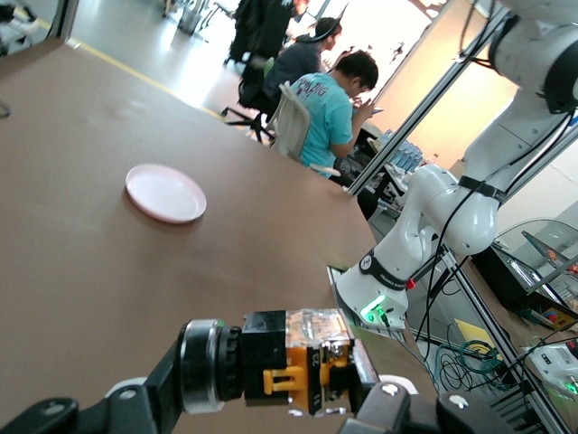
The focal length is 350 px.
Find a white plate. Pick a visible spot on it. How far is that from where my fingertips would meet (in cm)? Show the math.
Where the fingertips would meet: at (269, 353), depth ~ 16.4 cm
White plate: at (163, 192), depth ~ 85.0 cm
Ahead = object depth - fingertip depth = 85.0 - 16.4 = 68.6 cm
Right of the fingertips ~ -30.1 cm
Down from the fingertips ~ -13.2 cm
Distance = sqrt(ahead**2 + right**2 + down**2) = sqrt(68.6**2 + (-30.1)**2 + (-13.2)**2) = 76.1 cm
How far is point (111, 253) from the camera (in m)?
0.64
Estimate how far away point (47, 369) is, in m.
0.45
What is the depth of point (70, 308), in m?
0.52
